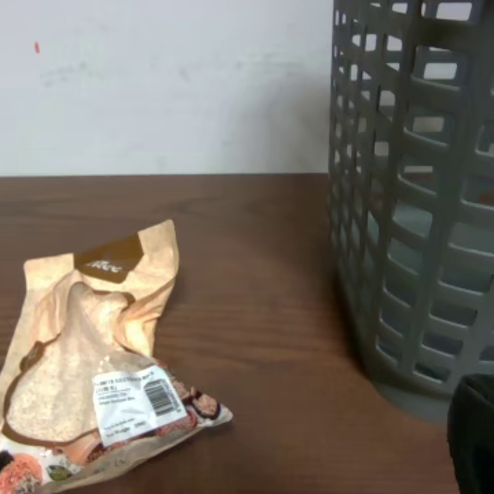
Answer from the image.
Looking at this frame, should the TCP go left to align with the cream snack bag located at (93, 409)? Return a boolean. True
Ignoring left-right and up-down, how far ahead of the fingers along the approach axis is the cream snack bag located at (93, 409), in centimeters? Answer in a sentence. Counting only the direction the gripper points, the cream snack bag located at (93, 409) is ahead of the jaw tips by 12 cm.
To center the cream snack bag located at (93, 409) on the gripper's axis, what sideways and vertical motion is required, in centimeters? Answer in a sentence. It's 6 cm to the left and 12 cm down in the gripper's frame.
